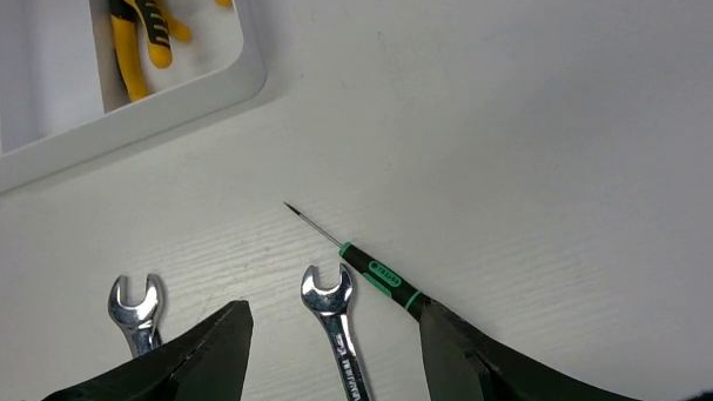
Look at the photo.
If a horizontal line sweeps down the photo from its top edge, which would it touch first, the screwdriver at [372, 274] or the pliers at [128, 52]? The pliers
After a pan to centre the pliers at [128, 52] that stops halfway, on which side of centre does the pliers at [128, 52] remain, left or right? Left
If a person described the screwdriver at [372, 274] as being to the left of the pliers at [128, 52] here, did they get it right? No
